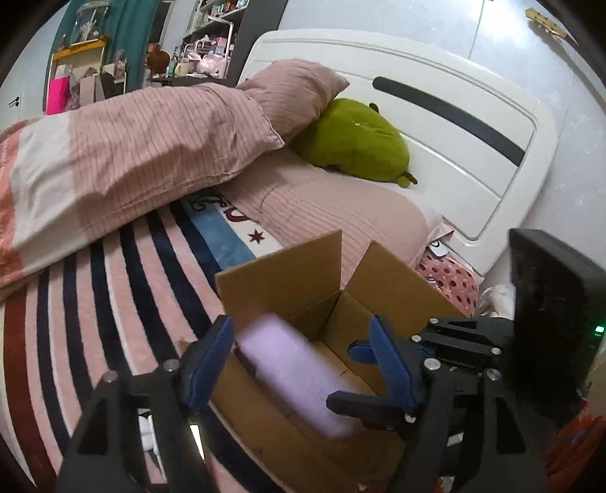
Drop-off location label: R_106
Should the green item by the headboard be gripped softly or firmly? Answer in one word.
Softly
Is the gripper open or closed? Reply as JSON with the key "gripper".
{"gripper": "open"}
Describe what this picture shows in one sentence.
A gripper with blue-tipped fingers is held over an open cardboard box with a blurry pale purple object in it, on a bed with striped bedding, pillows and a white headboard.
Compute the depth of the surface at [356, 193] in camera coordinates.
0.499 m
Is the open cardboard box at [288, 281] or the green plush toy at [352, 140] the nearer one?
the open cardboard box
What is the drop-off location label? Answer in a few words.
R_106
